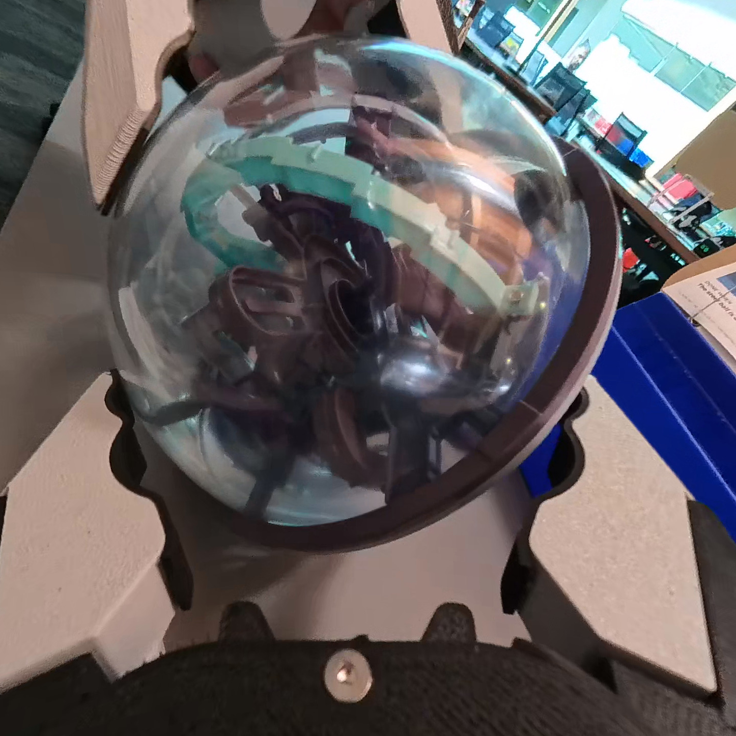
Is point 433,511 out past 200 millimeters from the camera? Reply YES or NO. NO
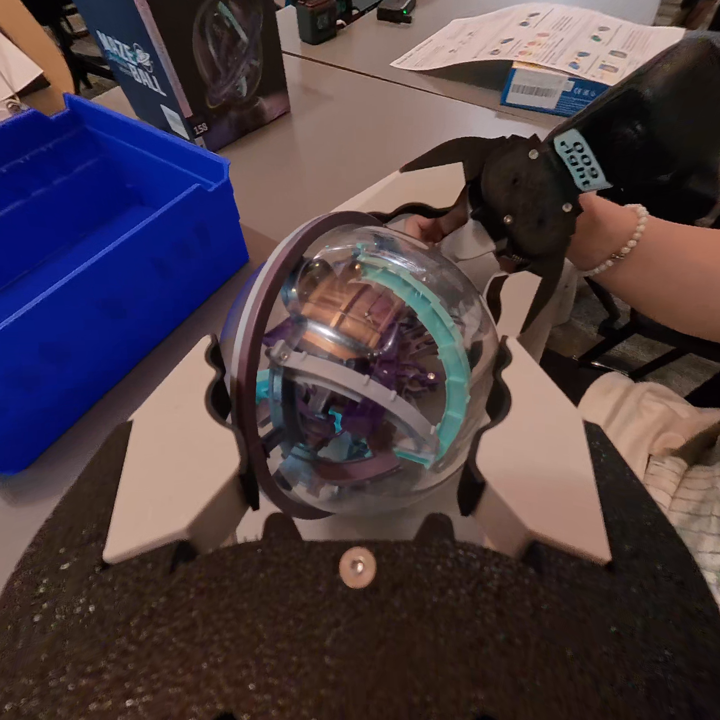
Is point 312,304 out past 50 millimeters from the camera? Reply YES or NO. YES
